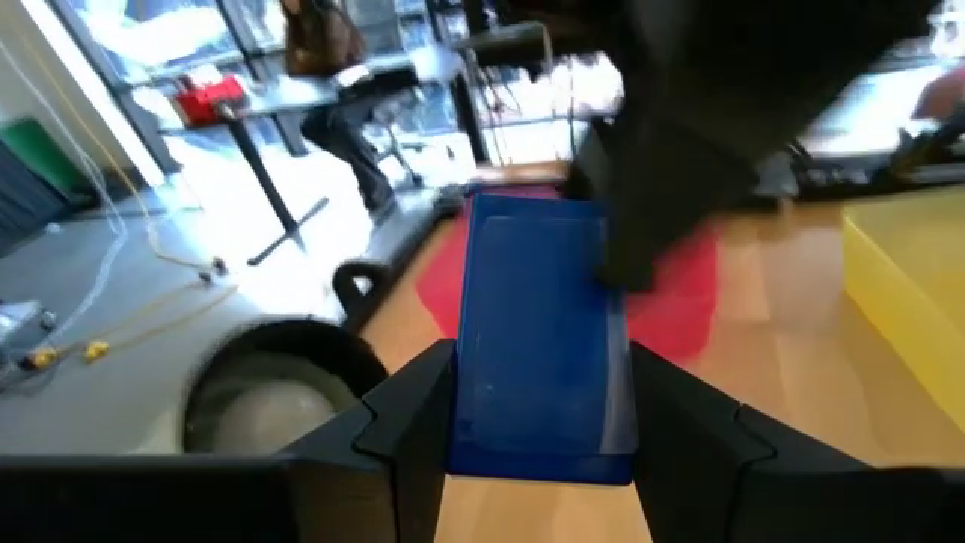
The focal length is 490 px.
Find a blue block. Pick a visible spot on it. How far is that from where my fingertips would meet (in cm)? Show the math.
Where the fingertips would meet: at (532, 361), depth ~ 11.0 cm
Blue block: at (539, 326), depth ~ 10.0 cm
Forward = object depth - fingertip depth = 10.0 - 11.0 = -1.0 cm
Right of the fingertips ~ 0.1 cm
Down from the fingertips ~ -0.9 cm
Distance = sqrt(forward**2 + right**2 + down**2) = sqrt((-1.0)**2 + 0.1**2 + (-0.9)**2) = 1.3 cm
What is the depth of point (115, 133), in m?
3.907
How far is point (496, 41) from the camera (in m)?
0.966
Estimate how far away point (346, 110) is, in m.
2.623
